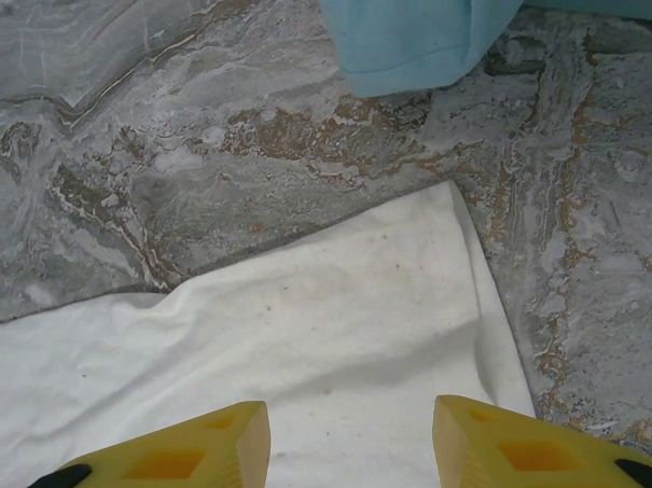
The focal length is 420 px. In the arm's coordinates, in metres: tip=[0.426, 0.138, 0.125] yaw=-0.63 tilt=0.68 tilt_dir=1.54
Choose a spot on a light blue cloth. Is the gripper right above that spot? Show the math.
Light blue cloth: pixel (420, 37)
Spot straight below the gripper: (447, 359)
Gap right in the image ≈ 0.007 m, ignoring height (the point only appears left of the landing spot because of the viewpoint)
Gap up in the image ≈ 0.120 m
Image right, in the arm's axes = (cos(yaw), sin(yaw)) = (cos(-0.63), sin(-0.63)) = (0.808, -0.589)
Image up, in the arm's axes = (-sin(yaw), cos(yaw)) = (0.589, 0.808)
Move = gap right * image right + gap up * image up = 0.007 * (0.808, -0.589) + 0.120 * (0.589, 0.808) = (0.076, 0.093) m
New position = tip + move = (0.426, 0.138) + (0.076, 0.093) = (0.502, 0.231) m
Distance to move = sqrt(0.076^2 + 0.093^2) = 0.120 m
Lined up (within 0.02 m)? 0.120 >= 0.02, so no
